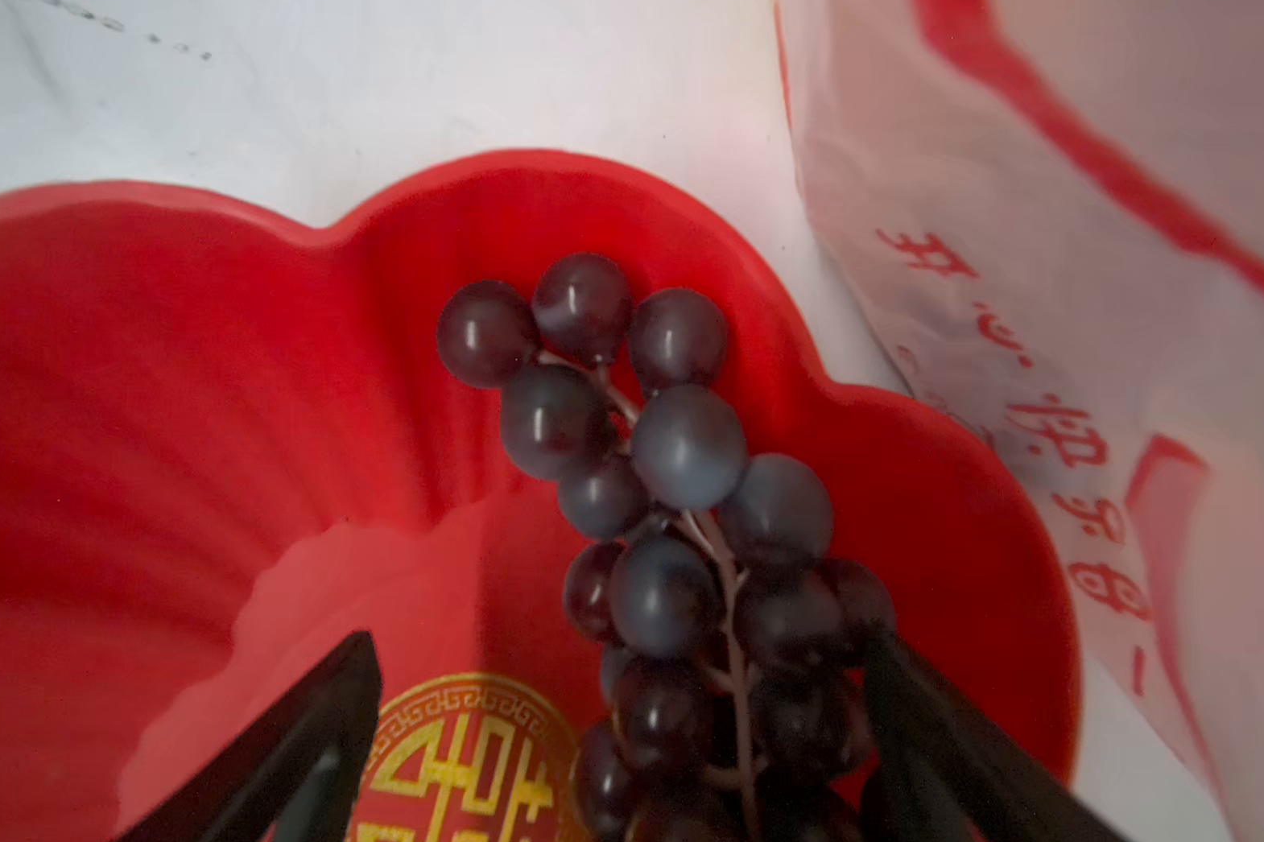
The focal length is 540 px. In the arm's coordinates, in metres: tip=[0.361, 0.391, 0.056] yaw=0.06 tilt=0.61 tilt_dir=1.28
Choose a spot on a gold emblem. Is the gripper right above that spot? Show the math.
Gold emblem: pixel (468, 794)
Spot straight below the gripper: (622, 668)
Error right in the picture: about -0.026 m
Error up in the picture: about -0.039 m
Picture right, in the arm's axes = (cos(yaw), sin(yaw)) = (cos(0.06), sin(0.06)) = (0.998, 0.060)
Picture up, in the arm's axes = (-sin(yaw), cos(yaw)) = (-0.060, 0.998)
Move = error right * picture right + error up * picture up = -0.026 * (0.998, 0.060) + (-0.039) * (-0.060, 0.998) = (-0.024, -0.040) m
Target = tip + move = (0.361, 0.391) + (-0.024, -0.040) = (0.337, 0.351) m
Distance to move = sqrt((-0.024)^2 + (-0.040)^2) = 0.047 m
Lined up (within 0.02 m)? 0.047 >= 0.02, so no
